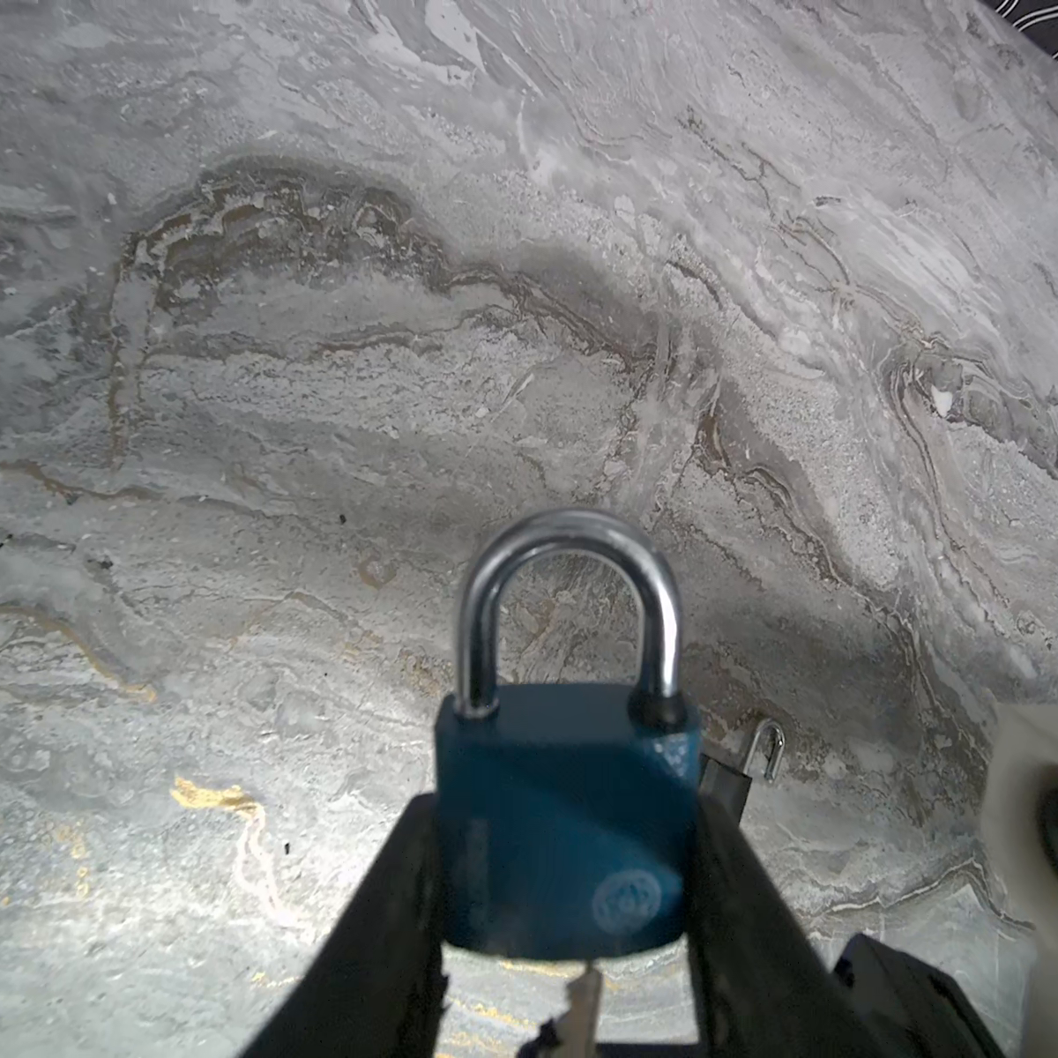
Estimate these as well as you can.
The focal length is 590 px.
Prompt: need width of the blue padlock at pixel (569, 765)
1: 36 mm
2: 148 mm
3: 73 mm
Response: 1: 36 mm

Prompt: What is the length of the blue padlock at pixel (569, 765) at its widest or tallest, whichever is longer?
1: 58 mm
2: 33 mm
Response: 1: 58 mm

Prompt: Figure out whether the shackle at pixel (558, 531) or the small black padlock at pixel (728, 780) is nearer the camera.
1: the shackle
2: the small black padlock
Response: 1: the shackle

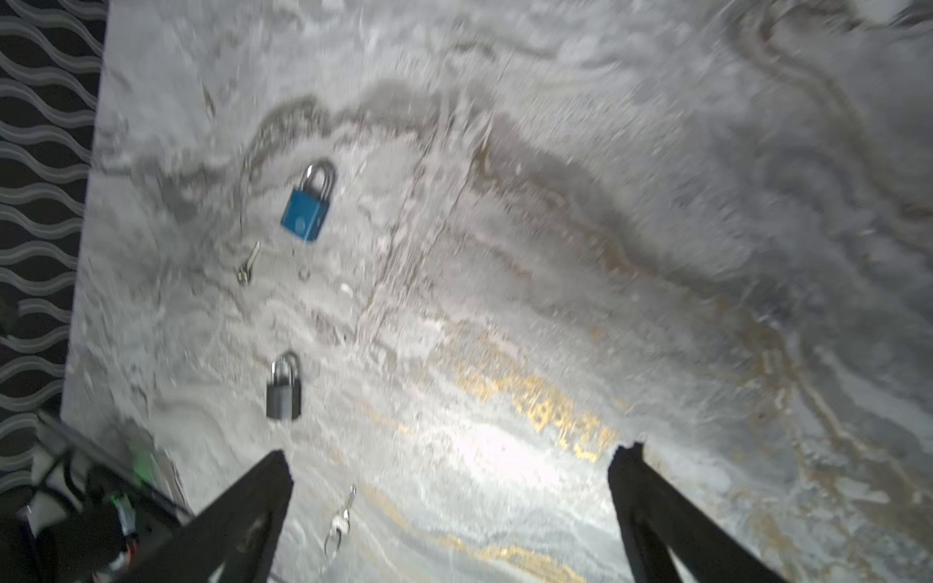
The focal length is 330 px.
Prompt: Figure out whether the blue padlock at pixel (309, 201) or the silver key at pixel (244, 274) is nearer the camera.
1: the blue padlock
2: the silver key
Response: 1: the blue padlock

